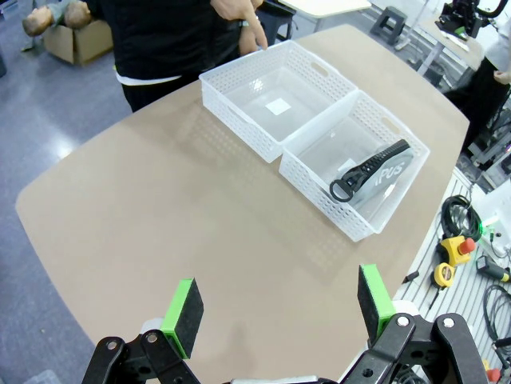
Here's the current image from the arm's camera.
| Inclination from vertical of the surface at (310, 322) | 90° |
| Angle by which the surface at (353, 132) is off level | 1° |
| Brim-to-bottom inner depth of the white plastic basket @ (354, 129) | 7.2 cm |
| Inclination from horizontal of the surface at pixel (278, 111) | 0° |
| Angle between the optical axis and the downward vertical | 32° |
